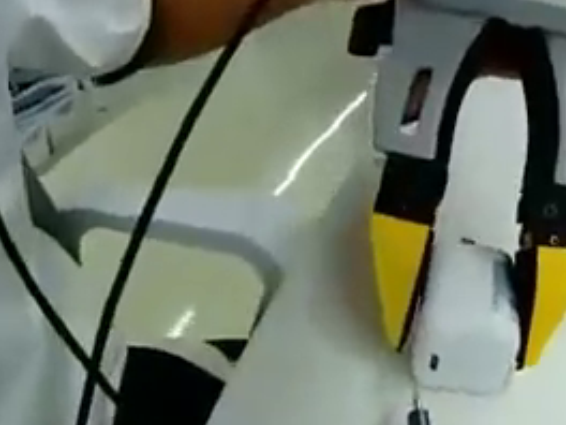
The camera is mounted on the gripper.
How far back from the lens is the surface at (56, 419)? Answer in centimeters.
Approximately 24.8 cm
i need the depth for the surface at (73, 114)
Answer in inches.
Approximately 102.4 in
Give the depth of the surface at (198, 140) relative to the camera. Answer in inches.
Approximately 81.1 in
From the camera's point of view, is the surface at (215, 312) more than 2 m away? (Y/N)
N
